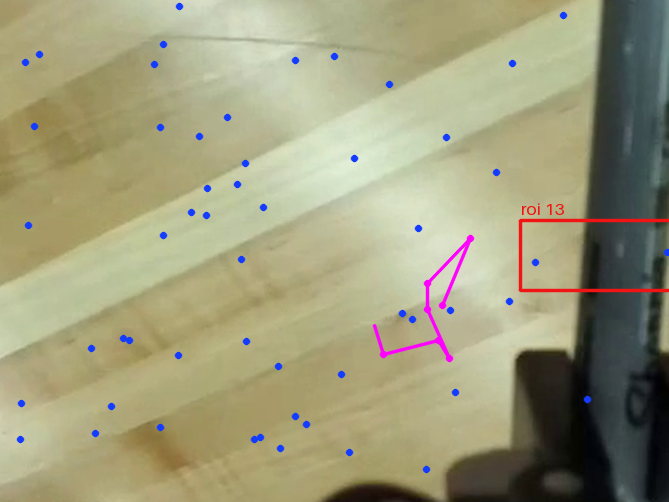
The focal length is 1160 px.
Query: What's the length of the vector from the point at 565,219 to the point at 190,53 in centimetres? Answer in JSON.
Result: {"value_cm": 13.6}
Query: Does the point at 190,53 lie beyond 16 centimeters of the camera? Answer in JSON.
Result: {"value": true}
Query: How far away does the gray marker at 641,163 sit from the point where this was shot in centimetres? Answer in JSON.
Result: {"value_cm": 14.8}
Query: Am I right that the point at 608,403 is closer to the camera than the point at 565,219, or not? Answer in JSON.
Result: {"value": true}
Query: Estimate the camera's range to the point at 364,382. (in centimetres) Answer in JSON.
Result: {"value_cm": 43.8}
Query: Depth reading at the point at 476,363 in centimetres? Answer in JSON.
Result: {"value_cm": 43.0}
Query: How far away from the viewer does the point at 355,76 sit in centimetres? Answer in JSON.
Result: {"value_cm": 37.3}
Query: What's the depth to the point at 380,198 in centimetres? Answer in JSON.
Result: {"value_cm": 39.4}
